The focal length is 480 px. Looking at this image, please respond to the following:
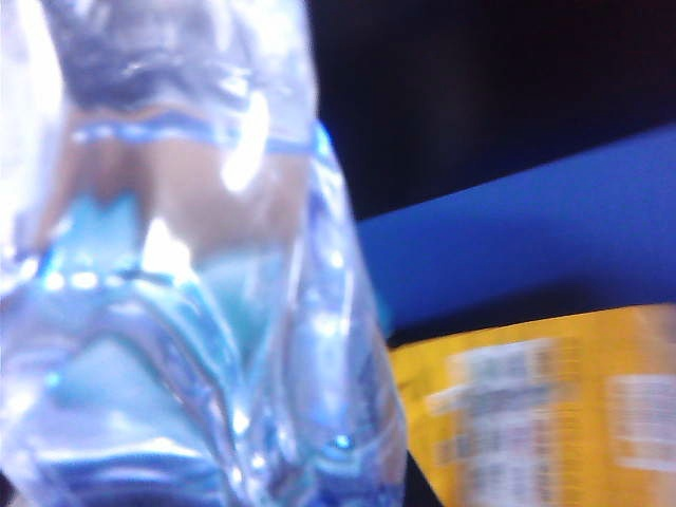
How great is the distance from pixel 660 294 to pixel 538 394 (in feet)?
0.42

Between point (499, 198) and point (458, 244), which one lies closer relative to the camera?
point (499, 198)

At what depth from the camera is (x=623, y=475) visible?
0.919ft

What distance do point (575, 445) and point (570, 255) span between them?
13.4 cm

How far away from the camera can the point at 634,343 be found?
0.30 metres

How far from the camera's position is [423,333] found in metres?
0.49

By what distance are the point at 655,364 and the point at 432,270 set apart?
0.569ft

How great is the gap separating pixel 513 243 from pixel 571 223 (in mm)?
44

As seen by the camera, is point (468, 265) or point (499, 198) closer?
point (499, 198)

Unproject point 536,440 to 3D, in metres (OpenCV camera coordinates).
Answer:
(0.132, 0.130, 0.332)

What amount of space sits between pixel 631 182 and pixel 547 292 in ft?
0.41

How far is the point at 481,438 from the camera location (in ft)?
1.22

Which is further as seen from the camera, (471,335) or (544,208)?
(471,335)

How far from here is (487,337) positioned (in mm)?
394

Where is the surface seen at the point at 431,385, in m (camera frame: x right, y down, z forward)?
(0.078, 0.119, 0.430)

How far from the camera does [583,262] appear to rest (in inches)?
14.28

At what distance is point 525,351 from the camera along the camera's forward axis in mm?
361

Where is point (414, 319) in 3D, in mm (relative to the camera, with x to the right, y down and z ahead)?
(70, 67, 479)

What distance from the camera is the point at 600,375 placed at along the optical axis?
12.23 inches

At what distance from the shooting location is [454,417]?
402 mm

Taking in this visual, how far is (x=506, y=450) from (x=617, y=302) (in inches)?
5.77
